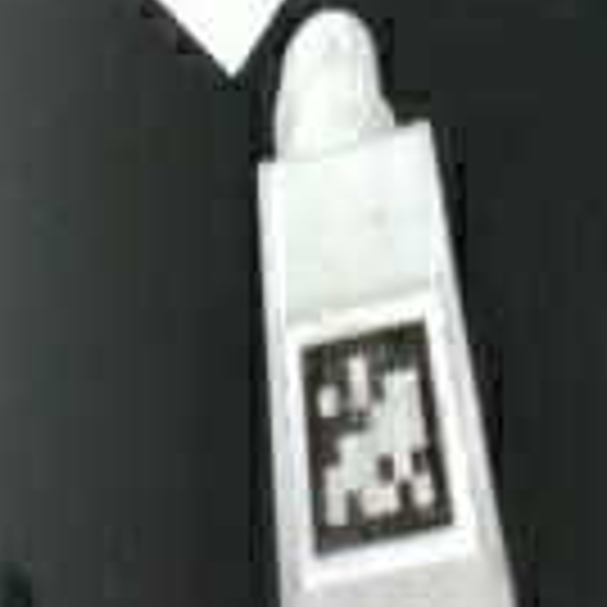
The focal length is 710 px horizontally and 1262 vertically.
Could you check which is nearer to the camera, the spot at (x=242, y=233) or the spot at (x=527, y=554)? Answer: The spot at (x=527, y=554).
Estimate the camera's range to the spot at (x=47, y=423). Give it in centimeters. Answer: 14.5 cm.
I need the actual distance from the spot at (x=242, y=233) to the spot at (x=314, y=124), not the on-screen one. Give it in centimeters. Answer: 3.2 cm.
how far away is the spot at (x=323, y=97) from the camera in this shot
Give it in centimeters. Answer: 13.3 cm.
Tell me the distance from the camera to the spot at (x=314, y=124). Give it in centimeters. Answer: 13.2 cm.
